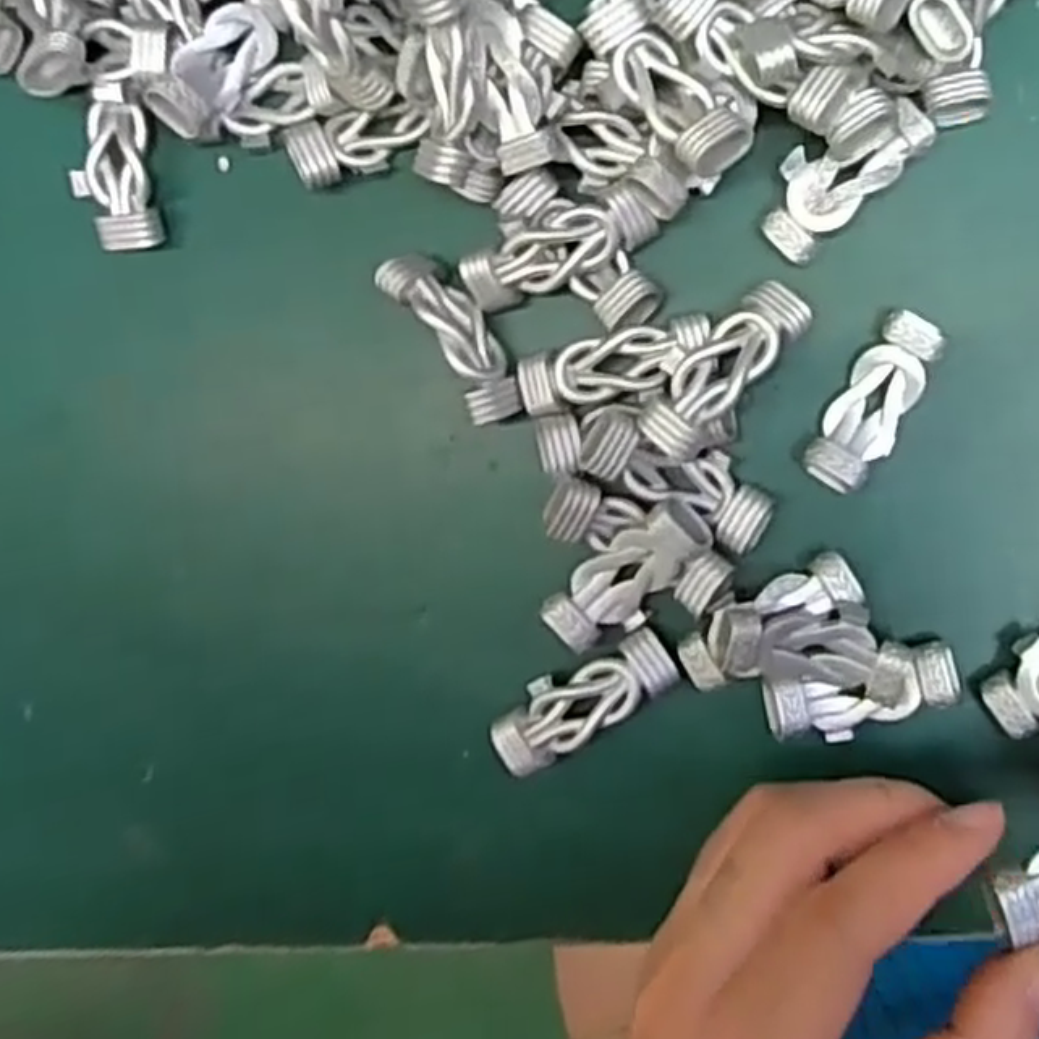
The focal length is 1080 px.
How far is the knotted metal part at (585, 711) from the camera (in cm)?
25.0
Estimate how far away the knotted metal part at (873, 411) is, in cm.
24.4
